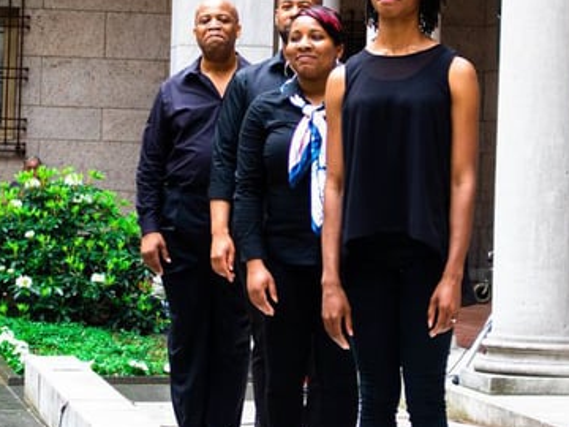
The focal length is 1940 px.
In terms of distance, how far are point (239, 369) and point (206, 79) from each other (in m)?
1.15

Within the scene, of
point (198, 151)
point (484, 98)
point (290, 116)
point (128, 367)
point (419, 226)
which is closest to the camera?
point (419, 226)

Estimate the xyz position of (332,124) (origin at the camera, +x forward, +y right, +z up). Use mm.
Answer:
(5509, 137, 253)

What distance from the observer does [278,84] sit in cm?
668

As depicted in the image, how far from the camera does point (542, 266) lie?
1073 centimetres

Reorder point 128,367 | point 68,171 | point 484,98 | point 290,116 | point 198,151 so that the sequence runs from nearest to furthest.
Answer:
1. point 290,116
2. point 198,151
3. point 128,367
4. point 68,171
5. point 484,98

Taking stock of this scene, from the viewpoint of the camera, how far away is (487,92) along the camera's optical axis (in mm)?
23686

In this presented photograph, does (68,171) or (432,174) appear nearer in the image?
(432,174)

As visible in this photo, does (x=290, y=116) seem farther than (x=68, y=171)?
No

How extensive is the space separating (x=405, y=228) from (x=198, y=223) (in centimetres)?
242

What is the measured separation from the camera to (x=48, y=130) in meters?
24.8

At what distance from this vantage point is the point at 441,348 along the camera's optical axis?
17.6 feet

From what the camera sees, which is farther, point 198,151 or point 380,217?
point 198,151

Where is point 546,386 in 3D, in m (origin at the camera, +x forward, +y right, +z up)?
(10.67, 1.44, -0.95)

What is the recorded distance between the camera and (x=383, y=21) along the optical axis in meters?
5.42

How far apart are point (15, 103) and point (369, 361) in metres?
19.8

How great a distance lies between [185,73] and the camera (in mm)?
7741

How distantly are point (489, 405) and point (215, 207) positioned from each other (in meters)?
3.84

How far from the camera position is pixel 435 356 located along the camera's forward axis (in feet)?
17.5

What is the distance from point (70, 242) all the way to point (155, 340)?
4.75 ft

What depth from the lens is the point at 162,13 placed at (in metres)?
25.1

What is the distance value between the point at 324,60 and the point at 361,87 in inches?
37.1

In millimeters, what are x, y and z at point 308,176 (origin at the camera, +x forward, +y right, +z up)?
(6317, 80, 121)
